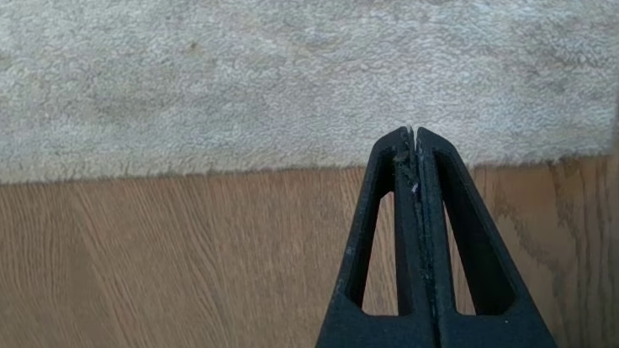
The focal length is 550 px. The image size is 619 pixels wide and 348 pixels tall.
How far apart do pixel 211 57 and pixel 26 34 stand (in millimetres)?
154

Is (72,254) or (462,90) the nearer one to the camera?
(462,90)

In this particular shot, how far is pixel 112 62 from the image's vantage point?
46.3 centimetres

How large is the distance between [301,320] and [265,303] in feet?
0.134

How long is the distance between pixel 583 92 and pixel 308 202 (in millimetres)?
252

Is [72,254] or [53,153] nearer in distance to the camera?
[53,153]

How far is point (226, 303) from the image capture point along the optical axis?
0.561 meters

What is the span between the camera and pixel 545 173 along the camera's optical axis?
45.5 centimetres

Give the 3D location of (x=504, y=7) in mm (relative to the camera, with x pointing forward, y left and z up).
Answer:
(392, -146, 124)

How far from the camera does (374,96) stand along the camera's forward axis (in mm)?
437

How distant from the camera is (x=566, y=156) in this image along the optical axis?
0.425 meters

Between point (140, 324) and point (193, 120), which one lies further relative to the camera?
point (140, 324)

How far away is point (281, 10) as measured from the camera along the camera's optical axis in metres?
0.424

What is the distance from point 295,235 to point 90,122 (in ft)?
0.676

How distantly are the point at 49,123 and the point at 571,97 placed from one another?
1.451ft

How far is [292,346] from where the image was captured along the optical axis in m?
0.572

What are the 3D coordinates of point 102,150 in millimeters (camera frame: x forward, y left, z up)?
(500, 182, 21)

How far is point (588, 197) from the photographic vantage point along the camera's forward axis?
1.503ft

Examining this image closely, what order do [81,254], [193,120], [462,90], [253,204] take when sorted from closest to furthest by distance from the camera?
[462,90]
[193,120]
[253,204]
[81,254]

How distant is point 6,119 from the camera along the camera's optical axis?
0.506 meters

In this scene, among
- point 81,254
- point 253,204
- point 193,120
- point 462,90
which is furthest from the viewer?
point 81,254

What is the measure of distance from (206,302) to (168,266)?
0.177ft

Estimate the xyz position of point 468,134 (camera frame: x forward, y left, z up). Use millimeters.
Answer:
(428, -128, 32)
